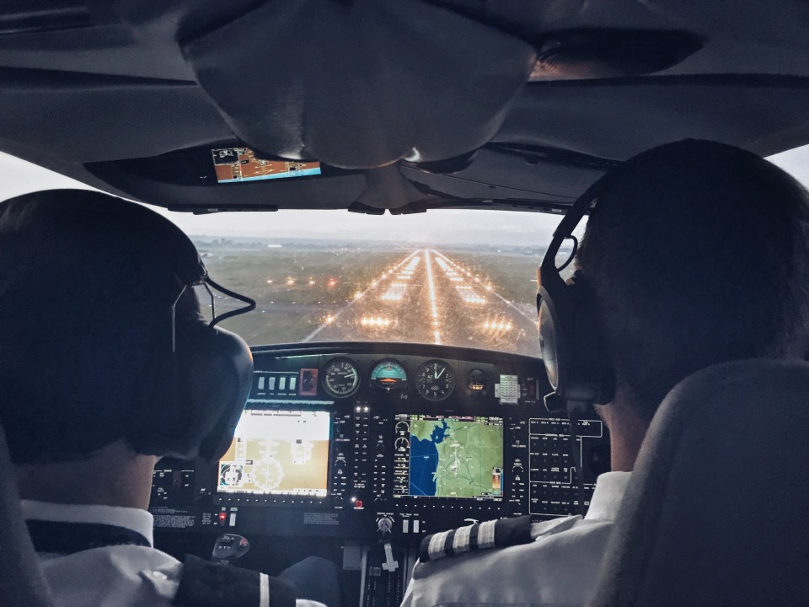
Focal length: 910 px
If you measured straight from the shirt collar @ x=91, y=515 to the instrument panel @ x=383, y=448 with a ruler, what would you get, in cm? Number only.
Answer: 93.4
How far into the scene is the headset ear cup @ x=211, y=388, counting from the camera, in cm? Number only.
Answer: 79.0
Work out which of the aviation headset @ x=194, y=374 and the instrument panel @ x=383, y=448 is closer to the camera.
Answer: aviation headset
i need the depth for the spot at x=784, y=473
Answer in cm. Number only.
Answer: 54.9
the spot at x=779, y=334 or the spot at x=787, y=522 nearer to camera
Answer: spot at x=787, y=522
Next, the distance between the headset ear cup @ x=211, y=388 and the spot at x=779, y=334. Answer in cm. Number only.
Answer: 46.2
